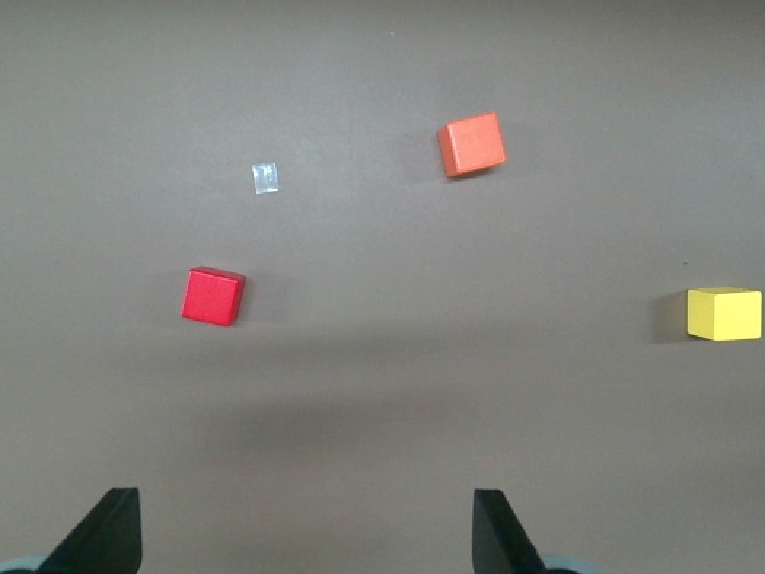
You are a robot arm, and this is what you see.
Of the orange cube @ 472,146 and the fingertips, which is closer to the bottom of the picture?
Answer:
the fingertips
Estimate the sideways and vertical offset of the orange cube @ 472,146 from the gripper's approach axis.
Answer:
right by 5.3 inches, up by 6.5 inches
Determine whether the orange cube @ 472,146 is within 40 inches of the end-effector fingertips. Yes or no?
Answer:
yes
